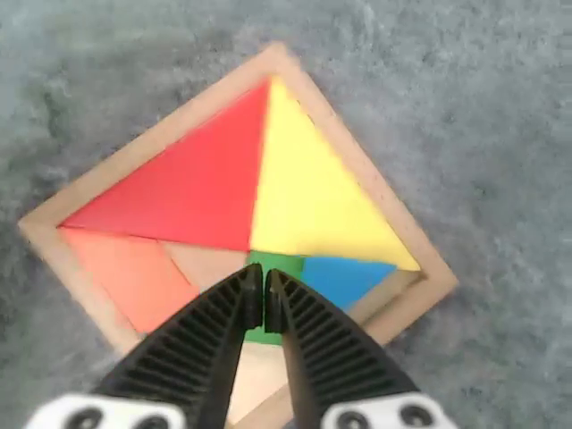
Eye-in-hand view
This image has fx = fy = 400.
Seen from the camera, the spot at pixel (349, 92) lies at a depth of 17.3 cm.
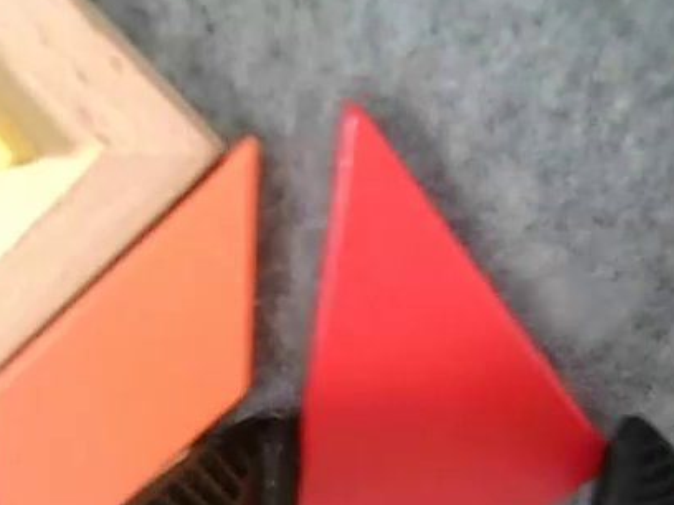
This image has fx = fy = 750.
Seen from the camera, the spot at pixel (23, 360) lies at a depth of 9.6 cm.
